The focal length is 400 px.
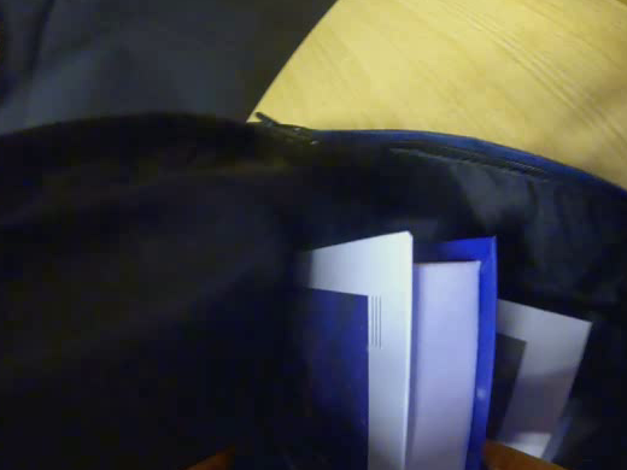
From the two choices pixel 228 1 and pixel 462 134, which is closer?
pixel 462 134

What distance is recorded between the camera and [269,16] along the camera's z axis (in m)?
0.392

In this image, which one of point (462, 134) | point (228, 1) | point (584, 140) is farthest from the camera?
point (228, 1)

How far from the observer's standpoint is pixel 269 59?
1.510ft

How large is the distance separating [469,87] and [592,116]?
0.326 feet

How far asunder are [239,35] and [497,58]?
1.016 ft

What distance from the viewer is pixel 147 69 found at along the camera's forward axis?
397mm

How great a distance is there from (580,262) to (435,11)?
27.1cm

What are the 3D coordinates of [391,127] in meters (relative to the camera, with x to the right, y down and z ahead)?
(0.065, -0.107, 0.317)

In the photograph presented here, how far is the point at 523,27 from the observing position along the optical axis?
206mm

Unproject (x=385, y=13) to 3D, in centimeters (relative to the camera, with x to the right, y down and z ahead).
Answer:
(6.8, -26.2, 33.1)

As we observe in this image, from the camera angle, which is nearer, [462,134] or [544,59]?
[544,59]

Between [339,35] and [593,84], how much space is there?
304mm

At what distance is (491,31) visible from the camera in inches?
9.05

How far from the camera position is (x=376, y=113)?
13.13 inches

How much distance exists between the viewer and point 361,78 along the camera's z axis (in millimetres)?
354

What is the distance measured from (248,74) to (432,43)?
10.71 inches

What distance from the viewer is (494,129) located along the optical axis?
23.1cm

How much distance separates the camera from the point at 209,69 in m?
0.438

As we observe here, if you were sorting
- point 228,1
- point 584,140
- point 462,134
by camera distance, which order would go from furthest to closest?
point 228,1 > point 462,134 > point 584,140

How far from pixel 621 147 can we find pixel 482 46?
139 mm

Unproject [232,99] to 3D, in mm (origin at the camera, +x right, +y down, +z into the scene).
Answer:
(-114, -218, 503)
